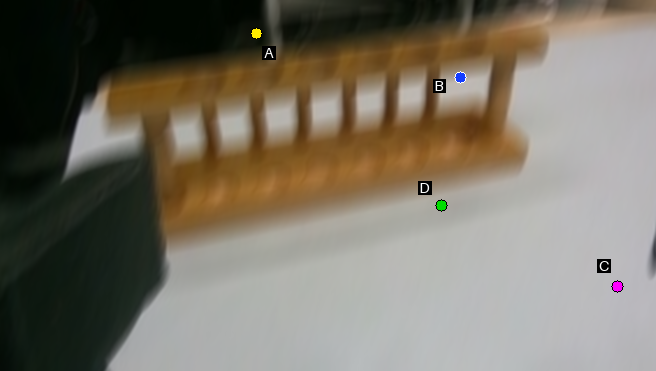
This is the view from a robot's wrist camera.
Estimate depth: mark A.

The depth is 223 cm.

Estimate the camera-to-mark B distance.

Roughly 44 cm.

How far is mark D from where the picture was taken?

Around 30 cm.

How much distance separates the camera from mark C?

Close to 24 cm.

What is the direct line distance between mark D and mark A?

approx 208 cm

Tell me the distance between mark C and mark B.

Approximately 25 cm.

